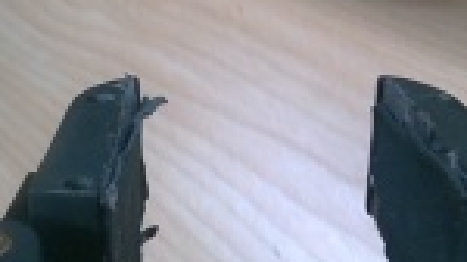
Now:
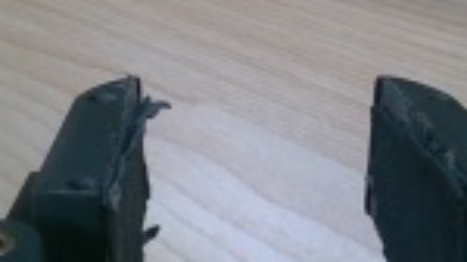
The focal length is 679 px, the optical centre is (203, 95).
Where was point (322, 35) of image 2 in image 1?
out of view
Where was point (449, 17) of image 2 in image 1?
out of view
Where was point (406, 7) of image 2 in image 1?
out of view
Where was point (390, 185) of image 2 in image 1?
on the gripper
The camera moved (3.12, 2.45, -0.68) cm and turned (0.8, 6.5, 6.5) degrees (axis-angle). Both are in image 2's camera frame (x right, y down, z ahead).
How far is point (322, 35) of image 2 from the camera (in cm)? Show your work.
Same point in image 1: out of view, so can't triangulate
Estimated depth ≈ 22.4 cm
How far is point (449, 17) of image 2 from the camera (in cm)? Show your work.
Same point in image 1: out of view, so can't triangulate
Estimated depth ≈ 21.3 cm
